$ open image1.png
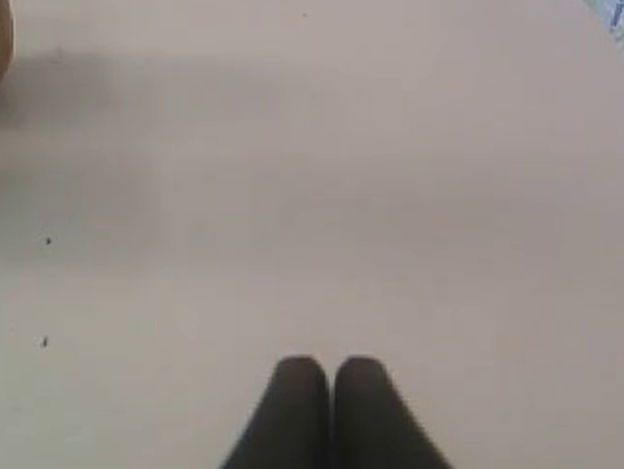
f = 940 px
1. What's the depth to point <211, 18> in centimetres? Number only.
62
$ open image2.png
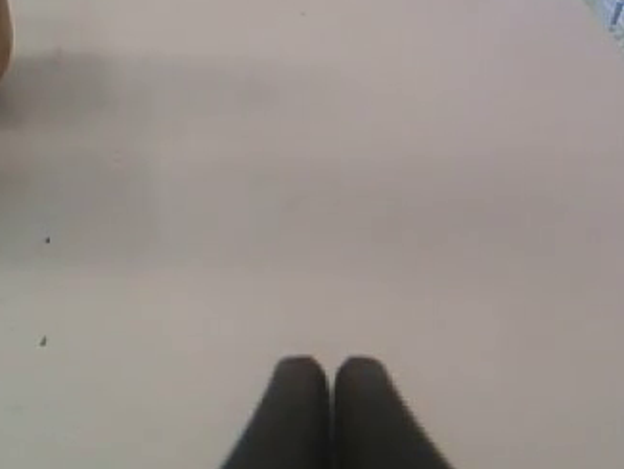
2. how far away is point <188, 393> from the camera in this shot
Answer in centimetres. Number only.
35
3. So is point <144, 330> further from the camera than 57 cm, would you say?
no
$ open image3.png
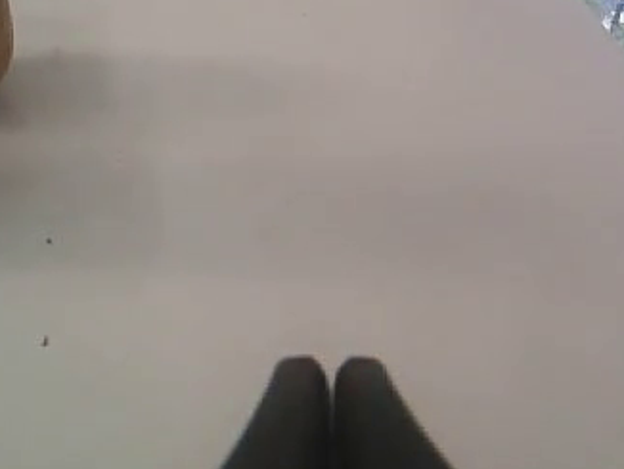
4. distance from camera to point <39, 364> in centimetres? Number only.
36
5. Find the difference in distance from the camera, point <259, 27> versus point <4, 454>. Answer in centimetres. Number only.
29
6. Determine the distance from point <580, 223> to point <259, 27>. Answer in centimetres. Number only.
26
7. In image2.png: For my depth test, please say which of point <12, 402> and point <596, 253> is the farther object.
point <596, 253>
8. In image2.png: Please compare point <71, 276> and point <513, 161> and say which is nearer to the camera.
point <71, 276>
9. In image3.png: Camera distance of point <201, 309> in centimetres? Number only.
39
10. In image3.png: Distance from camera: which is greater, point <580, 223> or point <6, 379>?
point <580, 223>
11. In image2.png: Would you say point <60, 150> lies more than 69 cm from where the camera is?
no
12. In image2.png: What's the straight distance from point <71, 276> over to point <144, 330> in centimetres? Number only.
5
